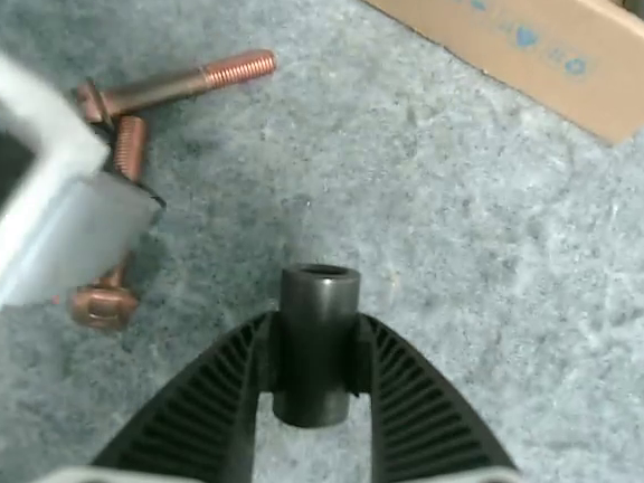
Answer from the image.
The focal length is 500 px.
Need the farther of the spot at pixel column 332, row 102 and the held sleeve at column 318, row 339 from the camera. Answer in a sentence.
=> In this photo, of the spot at pixel column 332, row 102 and the held sleeve at column 318, row 339, the more distant one is the spot at pixel column 332, row 102.
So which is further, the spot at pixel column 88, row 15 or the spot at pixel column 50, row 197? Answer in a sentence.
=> In this photo, of the spot at pixel column 88, row 15 and the spot at pixel column 50, row 197, the more distant one is the spot at pixel column 88, row 15.
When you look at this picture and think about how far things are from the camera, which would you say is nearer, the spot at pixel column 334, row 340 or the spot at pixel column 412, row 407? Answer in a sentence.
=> Of the spot at pixel column 334, row 340 and the spot at pixel column 412, row 407, the lower depth value goes to the spot at pixel column 412, row 407.
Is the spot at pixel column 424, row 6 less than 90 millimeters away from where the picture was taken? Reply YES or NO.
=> NO
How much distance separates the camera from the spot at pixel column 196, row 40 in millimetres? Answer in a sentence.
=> The distance between the lens and the spot at pixel column 196, row 40 is 198 millimeters.
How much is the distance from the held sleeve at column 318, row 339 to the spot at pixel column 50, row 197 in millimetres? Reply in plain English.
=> Straight-line distance, the held sleeve at column 318, row 339 to the spot at pixel column 50, row 197: 60 millimeters.
